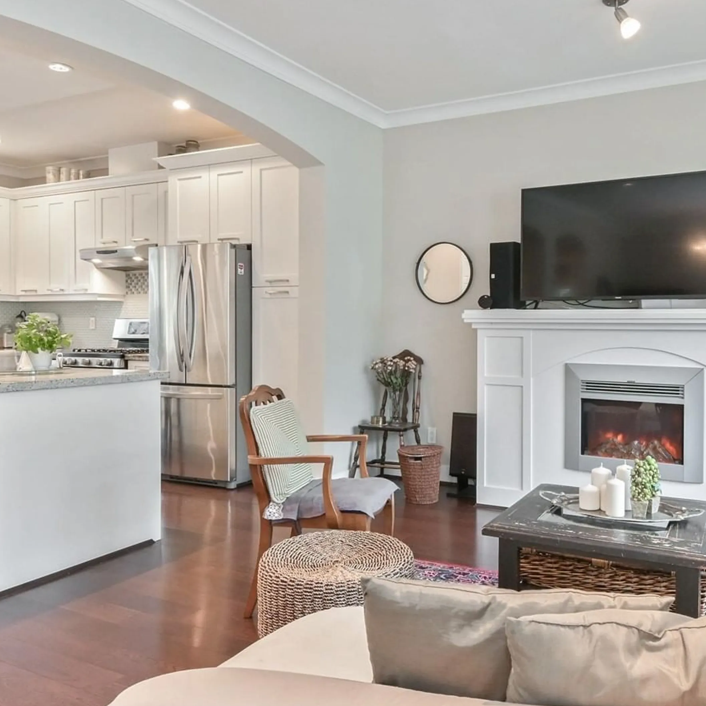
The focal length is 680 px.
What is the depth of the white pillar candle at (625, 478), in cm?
255.3
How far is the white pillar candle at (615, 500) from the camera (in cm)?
248.6
